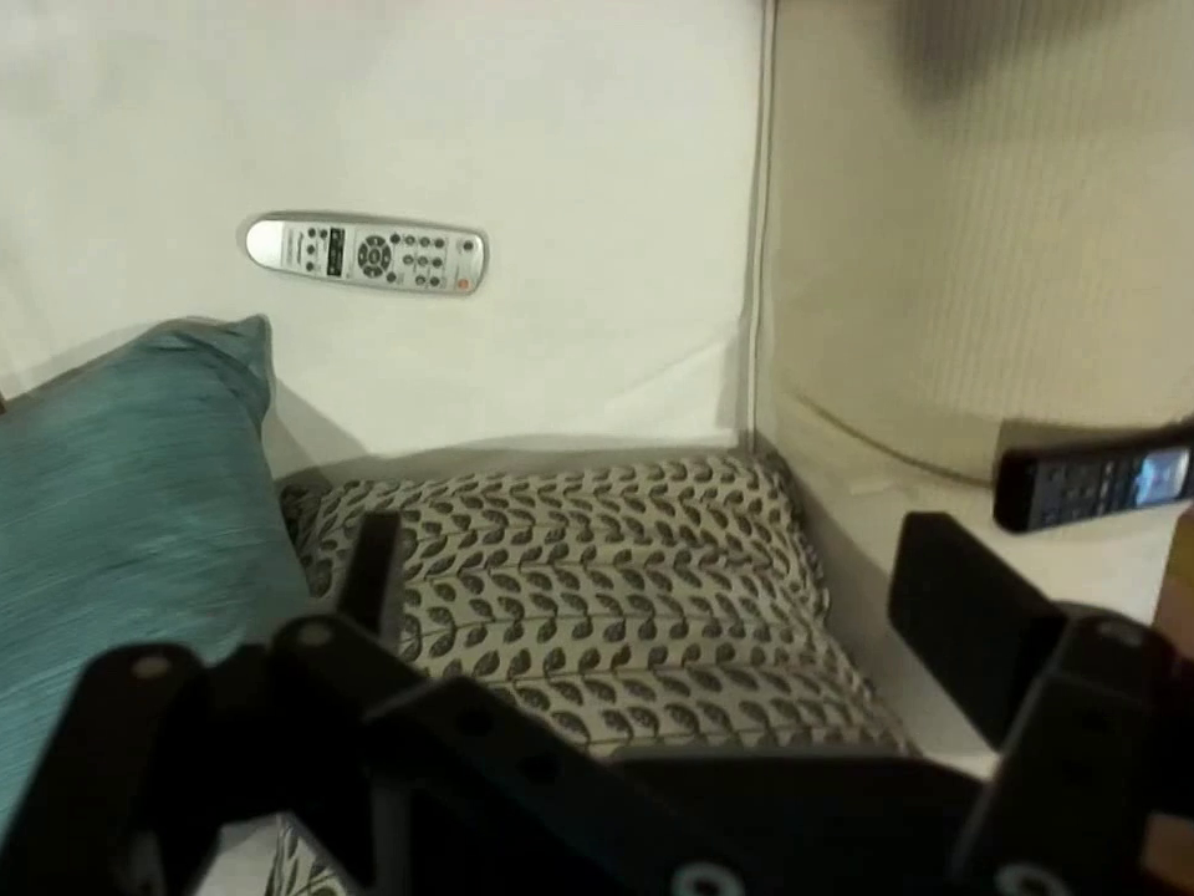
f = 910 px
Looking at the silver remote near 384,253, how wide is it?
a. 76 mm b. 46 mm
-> b. 46 mm
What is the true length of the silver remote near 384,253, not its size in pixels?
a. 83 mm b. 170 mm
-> b. 170 mm
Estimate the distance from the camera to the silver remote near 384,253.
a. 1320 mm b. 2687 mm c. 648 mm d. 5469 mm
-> c. 648 mm
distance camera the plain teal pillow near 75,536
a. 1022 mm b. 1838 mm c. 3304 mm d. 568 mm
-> d. 568 mm
